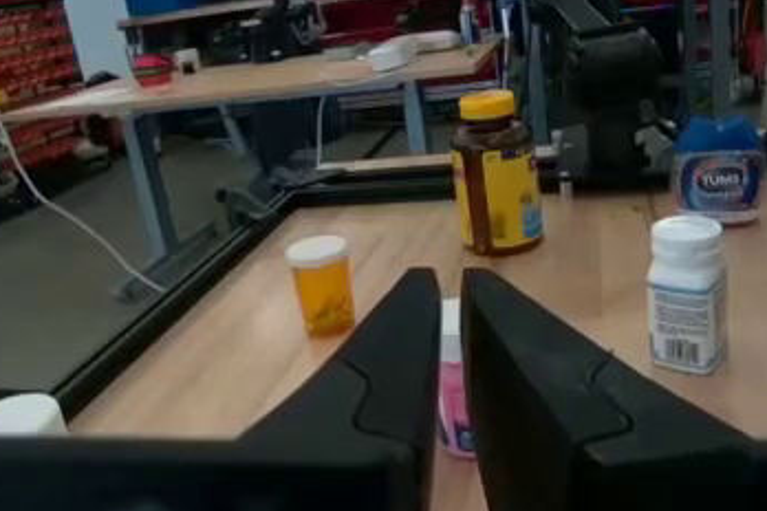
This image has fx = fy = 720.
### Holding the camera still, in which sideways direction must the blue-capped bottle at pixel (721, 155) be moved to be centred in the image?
left

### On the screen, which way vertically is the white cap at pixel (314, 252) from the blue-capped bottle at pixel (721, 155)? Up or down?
down

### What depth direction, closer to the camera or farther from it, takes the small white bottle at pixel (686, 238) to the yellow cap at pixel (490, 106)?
farther

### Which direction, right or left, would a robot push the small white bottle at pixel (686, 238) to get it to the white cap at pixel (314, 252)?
left

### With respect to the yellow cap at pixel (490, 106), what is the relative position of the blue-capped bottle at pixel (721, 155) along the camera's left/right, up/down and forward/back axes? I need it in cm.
right: 19.0 cm, down: 4.3 cm, back: 2.4 cm

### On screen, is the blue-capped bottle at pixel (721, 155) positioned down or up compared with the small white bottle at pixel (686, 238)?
up

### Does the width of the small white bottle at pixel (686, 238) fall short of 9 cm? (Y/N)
Y

